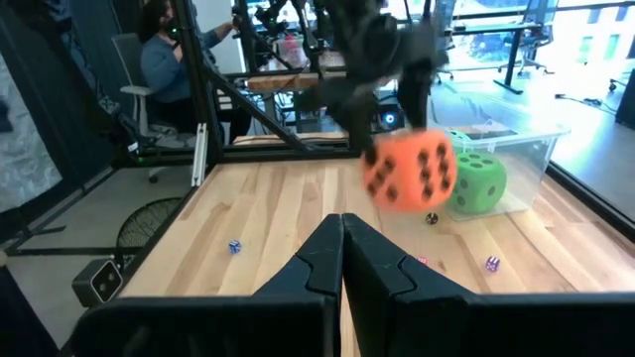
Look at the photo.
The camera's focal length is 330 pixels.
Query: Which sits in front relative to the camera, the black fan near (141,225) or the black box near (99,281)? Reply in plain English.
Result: That's the black box.
